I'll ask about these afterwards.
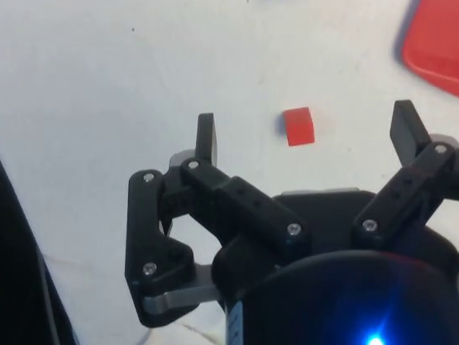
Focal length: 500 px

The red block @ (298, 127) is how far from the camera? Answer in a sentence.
The range from the camera to the red block @ (298, 127) is 54.8 cm.

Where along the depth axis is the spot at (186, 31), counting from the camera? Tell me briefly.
The scene depth at the spot at (186, 31) is 49.7 cm.

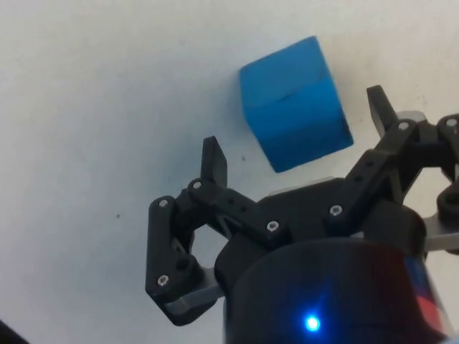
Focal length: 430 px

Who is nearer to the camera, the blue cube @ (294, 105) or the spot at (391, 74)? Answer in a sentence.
Between the blue cube @ (294, 105) and the spot at (391, 74), the lens is nearest to the blue cube @ (294, 105).

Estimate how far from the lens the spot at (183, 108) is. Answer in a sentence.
Along the camera's viewing axis, the spot at (183, 108) is 28.6 cm out.

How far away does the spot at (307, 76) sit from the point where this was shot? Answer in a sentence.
The camera is separated from the spot at (307, 76) by 22.8 cm.

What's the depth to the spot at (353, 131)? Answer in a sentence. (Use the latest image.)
Along the camera's viewing axis, the spot at (353, 131) is 30.4 cm out.

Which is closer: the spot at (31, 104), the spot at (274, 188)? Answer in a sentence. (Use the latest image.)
Of the spot at (31, 104) and the spot at (274, 188), the lower depth value goes to the spot at (31, 104).

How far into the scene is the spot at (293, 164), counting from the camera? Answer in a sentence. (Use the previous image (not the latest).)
In camera coordinates, the spot at (293, 164) has a depth of 60.8 cm.

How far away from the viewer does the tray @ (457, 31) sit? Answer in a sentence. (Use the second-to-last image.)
The z-distance from the camera to the tray @ (457, 31) is 50.0 cm.

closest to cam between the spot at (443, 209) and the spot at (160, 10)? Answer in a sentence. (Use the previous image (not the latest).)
When the spot at (443, 209) and the spot at (160, 10) are compared by distance to the camera, the closer is the spot at (160, 10).

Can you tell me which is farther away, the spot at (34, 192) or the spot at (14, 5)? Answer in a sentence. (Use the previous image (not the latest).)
Of the pair the spot at (34, 192) and the spot at (14, 5), the one farther out is the spot at (34, 192).

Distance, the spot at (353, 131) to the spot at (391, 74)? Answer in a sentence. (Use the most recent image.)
The actual distance between the spot at (353, 131) and the spot at (391, 74) is close to 4.6 cm.

